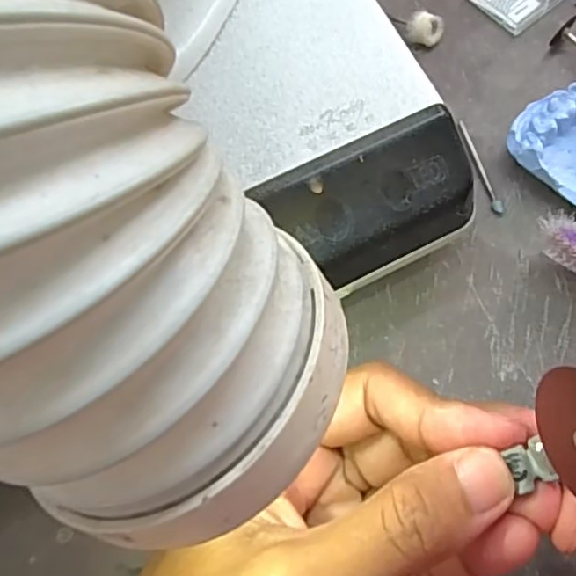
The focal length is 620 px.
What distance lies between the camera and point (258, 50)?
0.675ft

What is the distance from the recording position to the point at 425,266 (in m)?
0.24

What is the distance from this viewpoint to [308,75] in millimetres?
199

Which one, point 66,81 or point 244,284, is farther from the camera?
point 244,284

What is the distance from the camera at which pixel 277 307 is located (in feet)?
0.37

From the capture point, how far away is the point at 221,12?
212 mm

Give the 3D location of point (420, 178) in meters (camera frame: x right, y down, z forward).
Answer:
(0.042, -0.035, 0.189)

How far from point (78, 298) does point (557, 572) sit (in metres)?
0.19

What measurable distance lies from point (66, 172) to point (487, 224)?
7.59 inches

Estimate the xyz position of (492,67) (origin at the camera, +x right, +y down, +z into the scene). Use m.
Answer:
(0.093, -0.100, 0.261)

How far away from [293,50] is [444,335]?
11.7cm

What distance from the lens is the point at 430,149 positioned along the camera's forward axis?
0.613 ft

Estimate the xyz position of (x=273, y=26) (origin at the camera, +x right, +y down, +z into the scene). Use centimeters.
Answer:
(-0.6, -9.1, 20.8)

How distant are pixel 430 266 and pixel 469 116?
0.07 metres

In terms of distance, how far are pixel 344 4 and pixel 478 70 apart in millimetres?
88

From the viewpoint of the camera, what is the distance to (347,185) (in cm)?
18.9

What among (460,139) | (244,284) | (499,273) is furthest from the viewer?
(499,273)

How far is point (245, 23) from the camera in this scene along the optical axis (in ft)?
0.69

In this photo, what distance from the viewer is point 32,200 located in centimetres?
7.7

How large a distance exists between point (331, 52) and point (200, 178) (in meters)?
0.13

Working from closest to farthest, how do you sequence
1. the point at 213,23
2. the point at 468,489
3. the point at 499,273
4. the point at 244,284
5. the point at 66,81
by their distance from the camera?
the point at 66,81
the point at 244,284
the point at 468,489
the point at 213,23
the point at 499,273

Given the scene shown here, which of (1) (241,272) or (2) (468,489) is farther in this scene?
(2) (468,489)

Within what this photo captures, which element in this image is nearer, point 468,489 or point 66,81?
point 66,81
